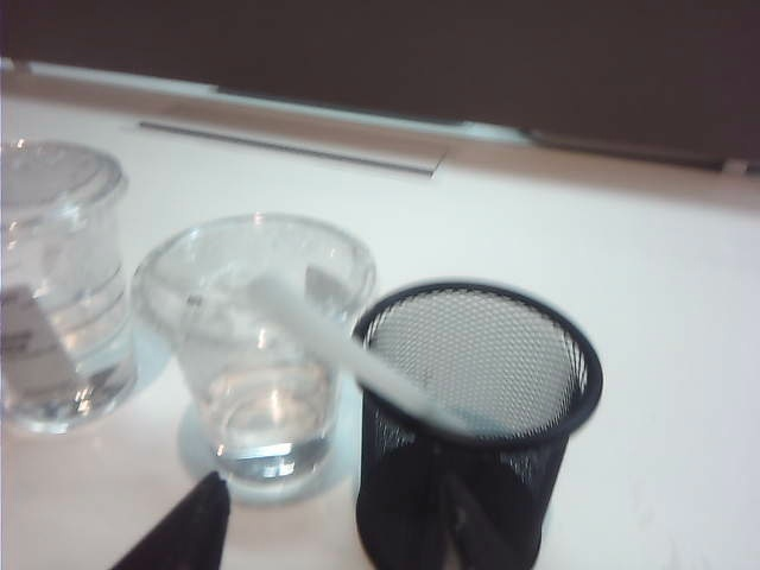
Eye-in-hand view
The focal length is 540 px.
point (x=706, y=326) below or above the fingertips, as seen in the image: above
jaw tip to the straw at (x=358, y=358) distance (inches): 3.6
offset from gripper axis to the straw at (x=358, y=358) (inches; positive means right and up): [-0.1, -1.5]
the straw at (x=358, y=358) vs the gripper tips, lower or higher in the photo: higher
